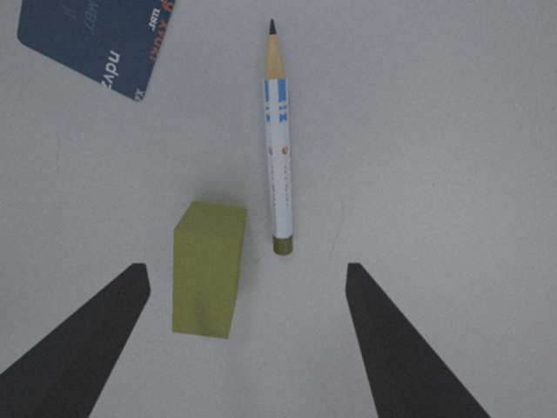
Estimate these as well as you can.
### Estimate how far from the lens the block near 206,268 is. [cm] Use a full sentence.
From the look of it, the block near 206,268 is 14.7 cm from the camera.

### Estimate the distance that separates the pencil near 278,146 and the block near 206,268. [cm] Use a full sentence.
As the crow flies, the pencil near 278,146 to the block near 206,268 is 6.2 cm.

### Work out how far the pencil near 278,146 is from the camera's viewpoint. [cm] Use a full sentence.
In this image, the depth of the pencil near 278,146 is roughly 14.5 cm.

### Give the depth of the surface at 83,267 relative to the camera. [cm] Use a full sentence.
The estimated depth of the surface at 83,267 from the camera is 18.6 cm.

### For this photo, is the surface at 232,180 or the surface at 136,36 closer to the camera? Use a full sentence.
Checking the surface at 232,180 against the surface at 136,36, the one with less depth is the surface at 136,36.

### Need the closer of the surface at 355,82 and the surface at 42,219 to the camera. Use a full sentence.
Checking the surface at 355,82 against the surface at 42,219, the one with less depth is the surface at 355,82.

